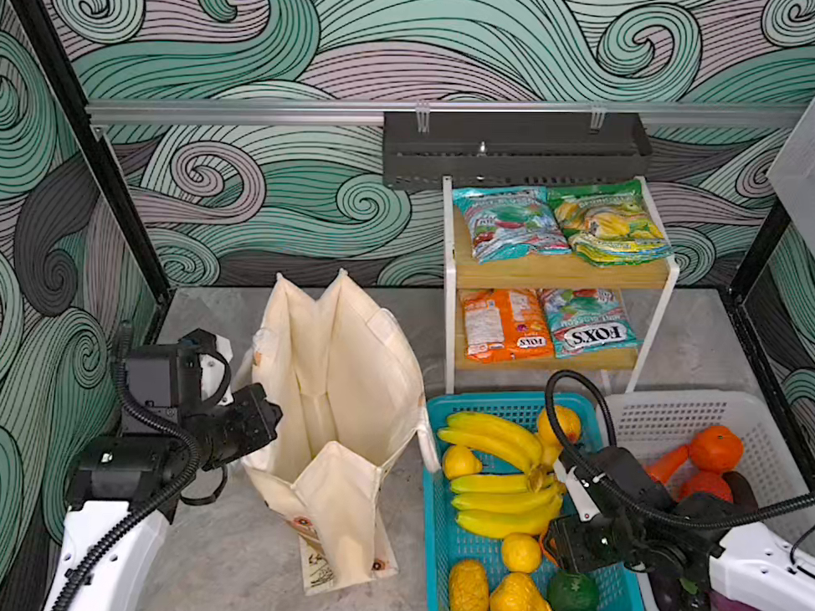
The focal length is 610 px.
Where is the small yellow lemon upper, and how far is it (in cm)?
(458, 462), 93.3 cm
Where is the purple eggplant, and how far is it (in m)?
(664, 584), 0.783 m
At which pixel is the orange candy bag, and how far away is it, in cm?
(499, 324), 93.3 cm
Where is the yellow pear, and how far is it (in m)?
(517, 602), 0.786 m
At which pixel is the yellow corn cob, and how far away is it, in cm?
(469, 590), 80.8 cm
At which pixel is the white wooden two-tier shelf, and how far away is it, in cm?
(539, 271), 79.0 cm
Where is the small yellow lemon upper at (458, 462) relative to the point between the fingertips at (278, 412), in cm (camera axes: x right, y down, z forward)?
23.4, 9.9, 18.1
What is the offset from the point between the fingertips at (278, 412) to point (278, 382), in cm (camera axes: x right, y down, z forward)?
-0.5, -3.6, 2.2
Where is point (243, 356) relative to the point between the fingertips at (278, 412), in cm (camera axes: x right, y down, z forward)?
-4.4, -6.9, 0.6
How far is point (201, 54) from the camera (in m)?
0.920
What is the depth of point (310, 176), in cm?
108.6
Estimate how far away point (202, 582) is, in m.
0.864
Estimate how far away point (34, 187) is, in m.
0.880
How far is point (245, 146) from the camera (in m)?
1.037
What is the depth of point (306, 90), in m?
0.948
